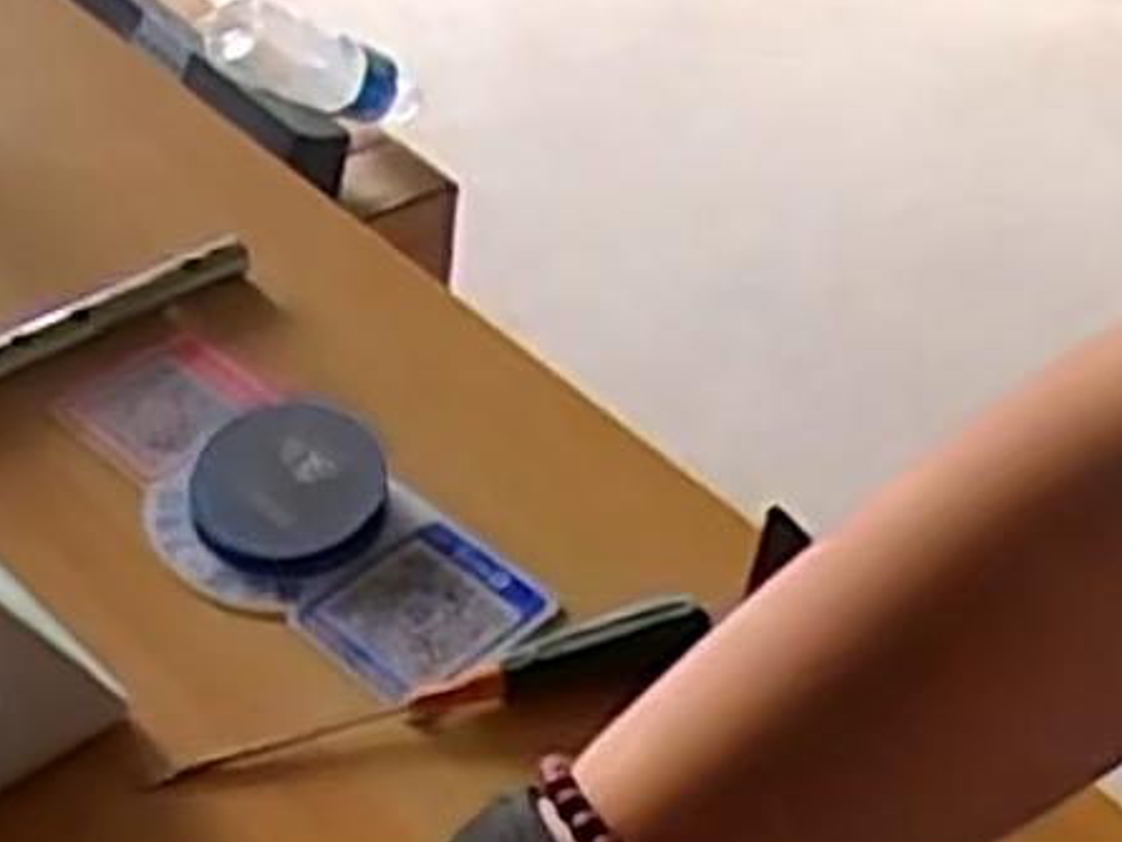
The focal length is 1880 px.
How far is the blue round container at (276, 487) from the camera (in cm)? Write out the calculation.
Opposite edges: (187, 487), (390, 487)
Real size ≈ 8.2 cm
Apparent size = 390 − 187 = 203 px
Depth = focal length × real size ÷ apparent size = 1880 × 8.2 ÷ 203 = 75.9 cm
